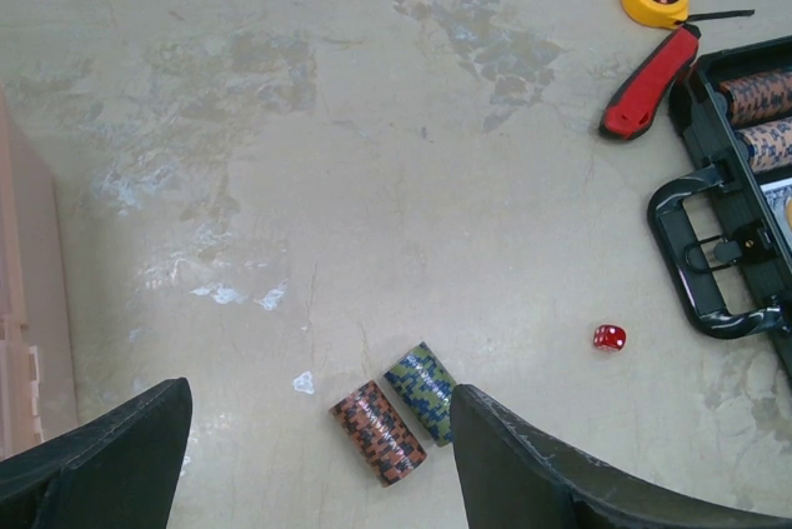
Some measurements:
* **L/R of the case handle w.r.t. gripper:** Right.
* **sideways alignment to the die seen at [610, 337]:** 0.214 meters right.
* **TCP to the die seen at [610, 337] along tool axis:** 0.180 meters.
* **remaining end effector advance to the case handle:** 0.189 meters.
